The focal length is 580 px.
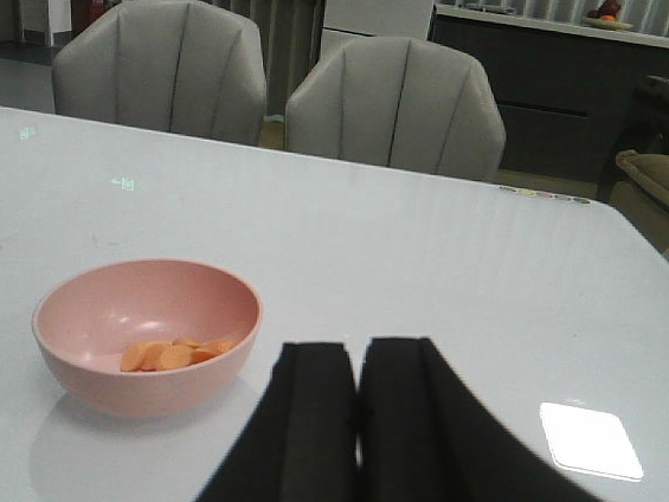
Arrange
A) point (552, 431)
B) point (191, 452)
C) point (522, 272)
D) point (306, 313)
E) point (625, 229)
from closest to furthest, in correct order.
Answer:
1. point (191, 452)
2. point (552, 431)
3. point (306, 313)
4. point (522, 272)
5. point (625, 229)

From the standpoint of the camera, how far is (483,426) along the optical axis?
0.283 ft

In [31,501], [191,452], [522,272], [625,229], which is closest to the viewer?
[31,501]

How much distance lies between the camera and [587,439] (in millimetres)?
397

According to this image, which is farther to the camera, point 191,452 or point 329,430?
point 191,452

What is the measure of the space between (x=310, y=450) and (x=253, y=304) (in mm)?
316

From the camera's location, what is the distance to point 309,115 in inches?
46.94

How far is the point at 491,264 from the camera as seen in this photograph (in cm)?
63.0

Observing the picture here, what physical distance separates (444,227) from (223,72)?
29.81 inches

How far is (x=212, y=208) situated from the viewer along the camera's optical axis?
68.2cm

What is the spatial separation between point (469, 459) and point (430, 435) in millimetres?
13

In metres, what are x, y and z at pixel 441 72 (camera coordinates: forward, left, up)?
(1.218, -0.227, 0.380)

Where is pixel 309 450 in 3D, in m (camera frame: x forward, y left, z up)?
(0.088, 0.004, -0.029)

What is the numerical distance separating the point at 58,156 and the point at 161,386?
570 mm

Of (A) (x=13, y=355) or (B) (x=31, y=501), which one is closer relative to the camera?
(B) (x=31, y=501)

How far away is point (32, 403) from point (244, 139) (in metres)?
0.92

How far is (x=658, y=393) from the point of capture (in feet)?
1.49

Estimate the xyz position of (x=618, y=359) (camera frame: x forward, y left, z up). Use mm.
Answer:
(493, -241, -92)

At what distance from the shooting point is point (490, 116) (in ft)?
3.77

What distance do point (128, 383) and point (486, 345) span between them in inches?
11.43

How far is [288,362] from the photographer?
0.361ft

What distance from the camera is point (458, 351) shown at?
474 mm

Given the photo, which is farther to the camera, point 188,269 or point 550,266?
point 550,266
